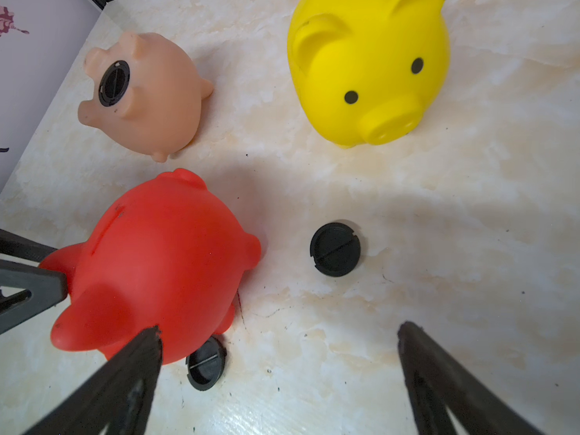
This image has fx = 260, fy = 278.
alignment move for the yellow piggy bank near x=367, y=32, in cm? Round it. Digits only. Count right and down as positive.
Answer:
+5, -10
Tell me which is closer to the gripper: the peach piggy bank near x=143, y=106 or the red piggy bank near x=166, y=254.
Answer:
red piggy bank
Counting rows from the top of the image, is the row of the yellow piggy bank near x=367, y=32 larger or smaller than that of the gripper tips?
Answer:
Smaller.
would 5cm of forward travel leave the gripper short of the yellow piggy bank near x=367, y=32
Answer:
Yes.
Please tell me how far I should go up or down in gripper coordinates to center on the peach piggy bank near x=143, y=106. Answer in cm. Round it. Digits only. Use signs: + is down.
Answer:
-5
